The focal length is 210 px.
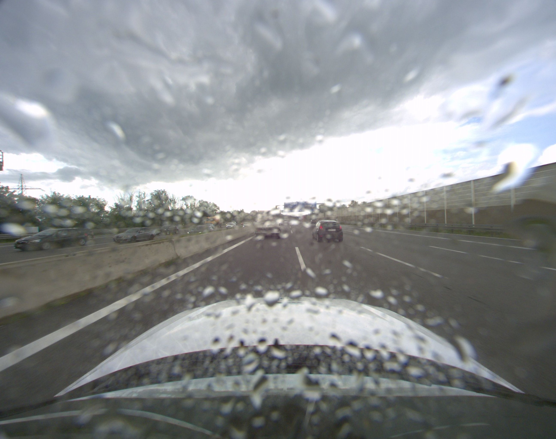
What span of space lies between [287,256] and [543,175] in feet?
76.0

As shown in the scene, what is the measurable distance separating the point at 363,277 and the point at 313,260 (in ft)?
8.26

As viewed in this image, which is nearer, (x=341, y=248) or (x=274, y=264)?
(x=274, y=264)

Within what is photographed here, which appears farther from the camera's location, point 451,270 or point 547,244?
point 547,244

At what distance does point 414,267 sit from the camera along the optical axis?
6.42m

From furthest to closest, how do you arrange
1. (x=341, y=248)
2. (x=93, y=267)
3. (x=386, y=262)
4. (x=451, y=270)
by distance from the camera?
(x=341, y=248), (x=386, y=262), (x=451, y=270), (x=93, y=267)

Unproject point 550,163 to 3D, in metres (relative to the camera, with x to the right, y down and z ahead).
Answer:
(21.22, -4.25, 16.43)

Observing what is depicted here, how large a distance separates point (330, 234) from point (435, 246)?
5.48 meters

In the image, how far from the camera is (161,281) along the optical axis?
5.27m

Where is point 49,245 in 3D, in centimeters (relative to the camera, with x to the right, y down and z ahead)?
(-1785, 208, 1600)

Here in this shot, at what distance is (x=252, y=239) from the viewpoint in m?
16.5

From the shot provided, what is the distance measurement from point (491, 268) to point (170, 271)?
9.60 meters

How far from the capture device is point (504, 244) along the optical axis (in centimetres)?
1181

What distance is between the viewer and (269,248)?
11.2 m

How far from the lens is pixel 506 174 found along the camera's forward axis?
19.8m

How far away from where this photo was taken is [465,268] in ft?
20.4

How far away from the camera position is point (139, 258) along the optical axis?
6.32 metres

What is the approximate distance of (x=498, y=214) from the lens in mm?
20471

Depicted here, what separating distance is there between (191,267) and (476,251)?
39.6 feet

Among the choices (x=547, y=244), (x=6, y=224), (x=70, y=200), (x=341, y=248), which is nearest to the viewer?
(x=341, y=248)

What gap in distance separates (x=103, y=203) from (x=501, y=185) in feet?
339

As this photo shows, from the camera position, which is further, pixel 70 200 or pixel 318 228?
pixel 70 200

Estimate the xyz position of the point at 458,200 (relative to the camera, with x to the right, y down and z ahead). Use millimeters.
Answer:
(21587, -2161, 25420)
